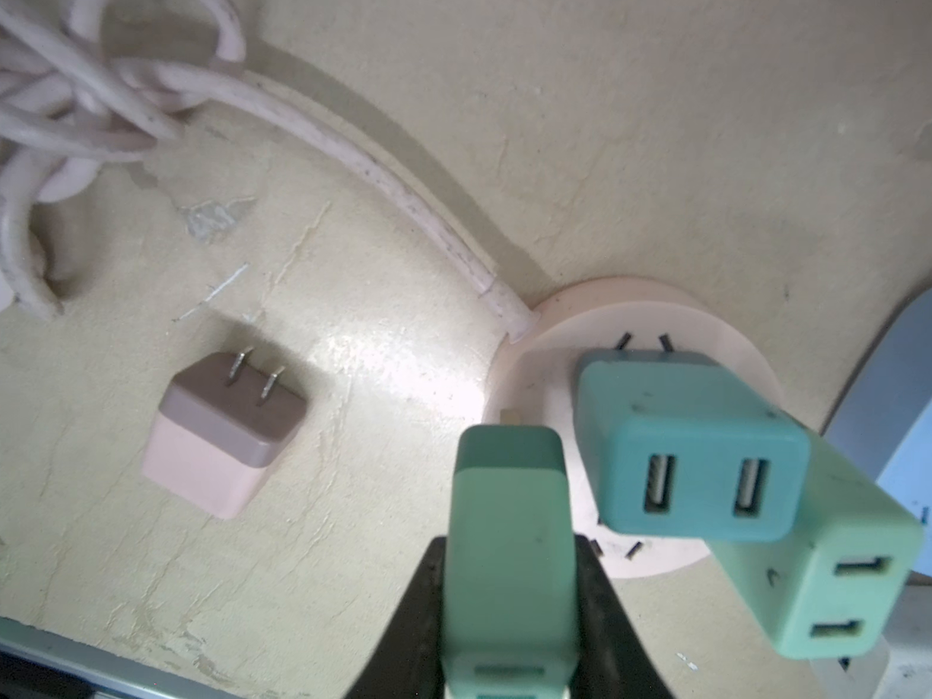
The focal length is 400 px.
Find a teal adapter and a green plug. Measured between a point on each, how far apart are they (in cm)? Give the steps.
Teal adapter: at (690, 442), depth ≈ 7.8 cm
Green plug: at (508, 499), depth ≈ 8.4 cm
Difference in the image plane ≈ 3.8 cm
Depth difference = 8.4 - 7.8 = 0.6 cm
Distance = √(difference in the image plane² + depth difference²) = √(3.8² + 0.6²) = 3.8 cm
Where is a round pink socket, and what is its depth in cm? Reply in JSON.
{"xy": [591, 308], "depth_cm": 11.7}
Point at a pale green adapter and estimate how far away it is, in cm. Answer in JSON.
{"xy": [820, 560], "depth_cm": 8.5}
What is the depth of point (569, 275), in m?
0.141
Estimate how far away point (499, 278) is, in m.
0.141
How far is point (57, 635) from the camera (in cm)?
21.8
